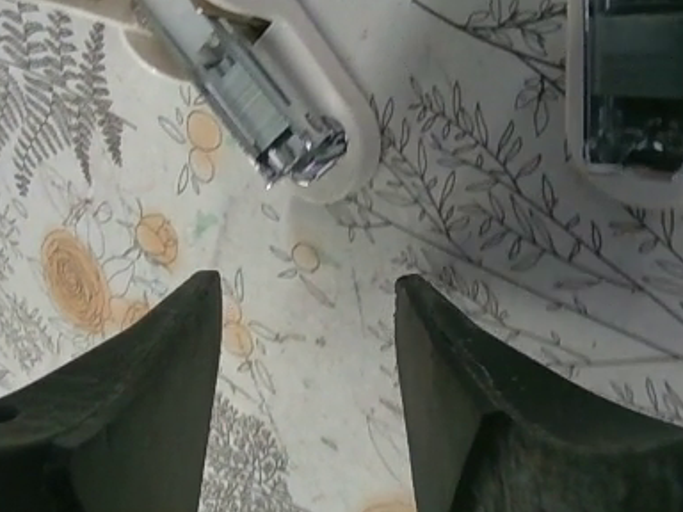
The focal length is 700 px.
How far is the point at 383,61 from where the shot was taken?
14.2 centimetres

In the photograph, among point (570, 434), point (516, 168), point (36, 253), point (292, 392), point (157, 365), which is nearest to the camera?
point (570, 434)

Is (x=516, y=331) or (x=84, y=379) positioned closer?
(x=84, y=379)

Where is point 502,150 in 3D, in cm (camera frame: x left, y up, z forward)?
(-3.1, 2.0, 13.4)

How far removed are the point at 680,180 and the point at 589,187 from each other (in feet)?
0.053

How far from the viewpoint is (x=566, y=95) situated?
0.116 meters

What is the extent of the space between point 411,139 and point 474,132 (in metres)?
0.014

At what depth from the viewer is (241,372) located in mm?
207

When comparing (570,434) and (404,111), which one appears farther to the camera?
(404,111)

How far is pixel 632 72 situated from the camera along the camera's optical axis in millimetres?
100

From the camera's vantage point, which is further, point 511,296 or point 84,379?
point 511,296

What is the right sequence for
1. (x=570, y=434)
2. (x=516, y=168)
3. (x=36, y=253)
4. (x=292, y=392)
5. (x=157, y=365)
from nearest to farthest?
(x=570, y=434) < (x=157, y=365) < (x=516, y=168) < (x=292, y=392) < (x=36, y=253)

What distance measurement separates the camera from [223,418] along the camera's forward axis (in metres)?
0.221

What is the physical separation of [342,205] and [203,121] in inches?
1.82

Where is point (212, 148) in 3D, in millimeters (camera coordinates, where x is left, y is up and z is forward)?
(34, 28, 180)

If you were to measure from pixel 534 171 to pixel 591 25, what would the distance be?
0.036 meters

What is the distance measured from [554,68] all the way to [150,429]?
0.090 m

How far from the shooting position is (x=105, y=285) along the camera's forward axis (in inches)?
9.23

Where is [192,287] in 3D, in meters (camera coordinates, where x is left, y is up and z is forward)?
(0.028, -0.006, 0.133)

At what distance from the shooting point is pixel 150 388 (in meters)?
0.086

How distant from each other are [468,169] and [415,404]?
4.8cm

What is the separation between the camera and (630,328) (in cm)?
13.2

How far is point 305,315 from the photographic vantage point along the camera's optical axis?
182 millimetres
